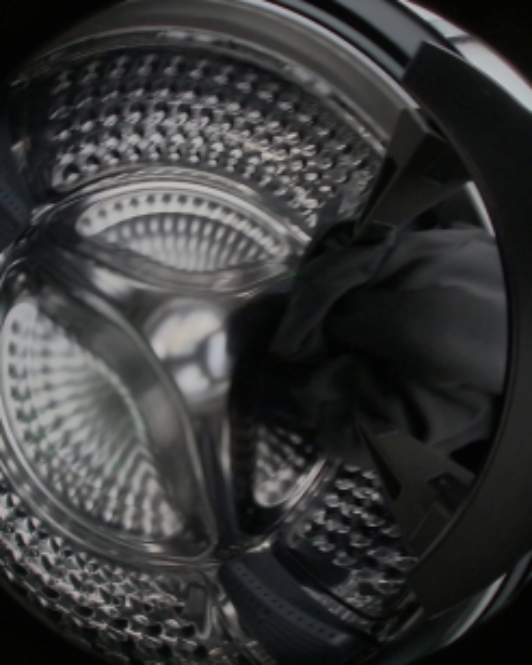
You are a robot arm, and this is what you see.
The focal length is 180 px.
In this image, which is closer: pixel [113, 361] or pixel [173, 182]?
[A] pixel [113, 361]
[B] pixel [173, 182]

[A]

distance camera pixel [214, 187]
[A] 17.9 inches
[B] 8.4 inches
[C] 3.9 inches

[B]

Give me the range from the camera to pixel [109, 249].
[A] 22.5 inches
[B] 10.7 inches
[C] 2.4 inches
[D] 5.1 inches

[D]

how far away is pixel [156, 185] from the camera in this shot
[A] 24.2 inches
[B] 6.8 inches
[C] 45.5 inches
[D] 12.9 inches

[B]

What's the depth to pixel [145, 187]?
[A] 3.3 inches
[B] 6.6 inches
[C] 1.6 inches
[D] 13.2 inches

[B]

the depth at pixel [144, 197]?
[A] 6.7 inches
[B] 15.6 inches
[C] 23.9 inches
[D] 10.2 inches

[A]

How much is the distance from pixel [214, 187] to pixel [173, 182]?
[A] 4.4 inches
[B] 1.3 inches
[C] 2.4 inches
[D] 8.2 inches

[C]

